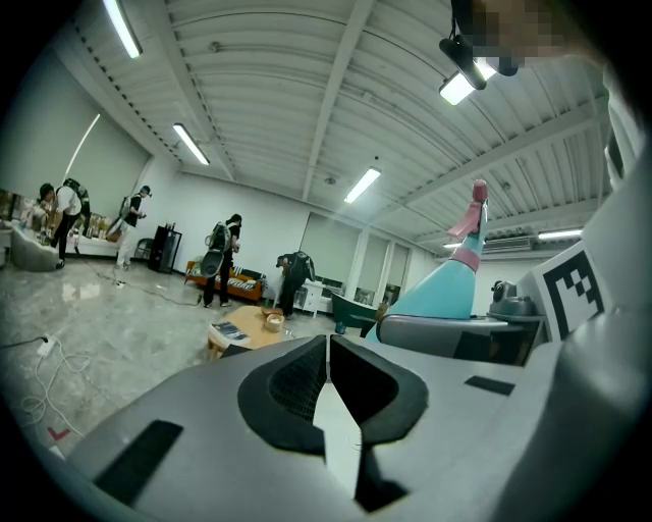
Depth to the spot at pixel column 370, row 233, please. Roughly 4.40 metres
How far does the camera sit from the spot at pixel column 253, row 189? Roughly 3.58 metres
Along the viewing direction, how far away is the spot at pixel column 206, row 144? Roughly 2.03 metres
